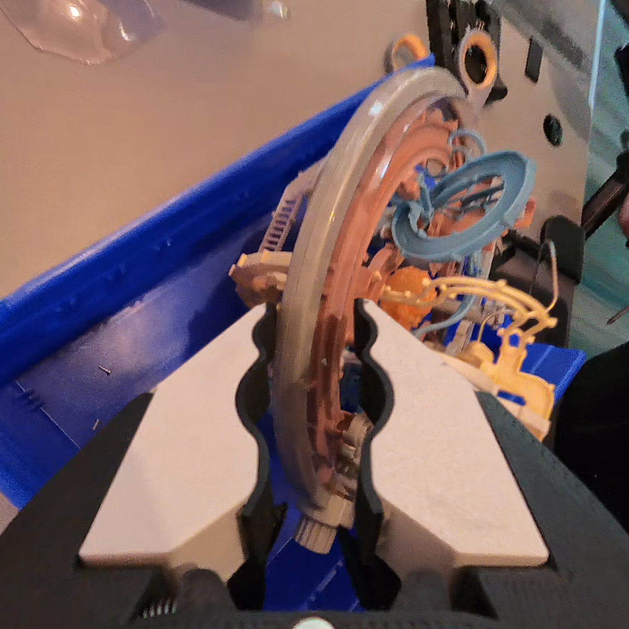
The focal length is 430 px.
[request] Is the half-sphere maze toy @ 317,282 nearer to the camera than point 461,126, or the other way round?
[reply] The half-sphere maze toy @ 317,282.
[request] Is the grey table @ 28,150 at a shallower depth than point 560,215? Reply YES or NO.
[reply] YES.
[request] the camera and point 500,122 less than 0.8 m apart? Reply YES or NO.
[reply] YES.
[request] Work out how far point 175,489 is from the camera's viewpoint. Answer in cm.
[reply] 7.0 cm.
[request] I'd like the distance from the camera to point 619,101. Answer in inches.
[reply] 99.7 in.
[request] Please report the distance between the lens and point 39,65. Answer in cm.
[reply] 24.8 cm.
